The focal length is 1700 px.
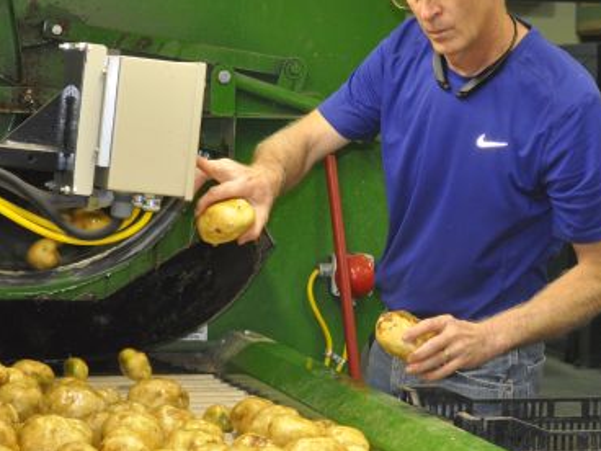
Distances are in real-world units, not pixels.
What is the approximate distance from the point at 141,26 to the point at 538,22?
20.7 feet

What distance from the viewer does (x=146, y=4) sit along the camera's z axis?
140 inches

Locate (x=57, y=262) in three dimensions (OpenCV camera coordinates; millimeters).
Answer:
(-466, 71, 3318)

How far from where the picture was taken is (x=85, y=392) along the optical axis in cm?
286

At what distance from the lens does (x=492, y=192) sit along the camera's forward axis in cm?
316

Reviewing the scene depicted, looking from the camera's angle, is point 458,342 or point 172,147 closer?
point 172,147

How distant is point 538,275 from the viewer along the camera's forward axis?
3.28m

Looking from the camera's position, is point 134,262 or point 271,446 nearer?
point 271,446

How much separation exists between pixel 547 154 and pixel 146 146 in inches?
36.3

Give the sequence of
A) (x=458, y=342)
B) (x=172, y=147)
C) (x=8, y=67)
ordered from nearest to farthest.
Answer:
(x=172, y=147), (x=458, y=342), (x=8, y=67)

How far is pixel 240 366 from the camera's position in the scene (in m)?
3.43

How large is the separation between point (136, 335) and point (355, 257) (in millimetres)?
487

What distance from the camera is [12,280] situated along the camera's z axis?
3297mm

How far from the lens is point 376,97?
3410mm

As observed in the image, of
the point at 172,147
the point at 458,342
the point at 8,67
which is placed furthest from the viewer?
the point at 8,67

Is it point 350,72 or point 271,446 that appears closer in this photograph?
point 271,446

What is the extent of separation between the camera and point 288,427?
102 inches

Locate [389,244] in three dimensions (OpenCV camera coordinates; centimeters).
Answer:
(18, 4, 343)

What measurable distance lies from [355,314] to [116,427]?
1125 millimetres

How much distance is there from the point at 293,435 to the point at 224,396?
638mm

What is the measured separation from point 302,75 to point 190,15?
27cm

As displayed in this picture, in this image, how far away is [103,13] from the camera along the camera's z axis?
355 cm

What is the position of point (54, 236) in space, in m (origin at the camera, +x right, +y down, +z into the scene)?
(-0.37, 0.02, 2.63)
